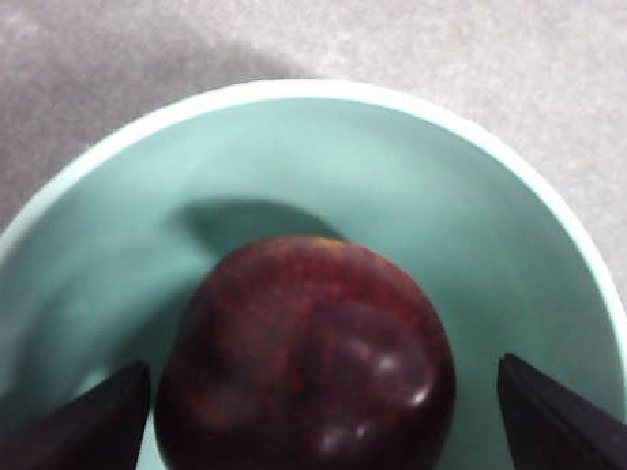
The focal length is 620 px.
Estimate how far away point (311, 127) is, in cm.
11.8
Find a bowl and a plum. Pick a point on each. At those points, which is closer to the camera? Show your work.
Bowl: pixel (78, 293), depth: about 12.3 cm
Plum: pixel (306, 399), depth: about 10.0 cm
Compare the depths: 10.0 < 12.3
Closer: plum
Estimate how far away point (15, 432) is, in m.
0.11
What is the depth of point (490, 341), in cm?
14.1
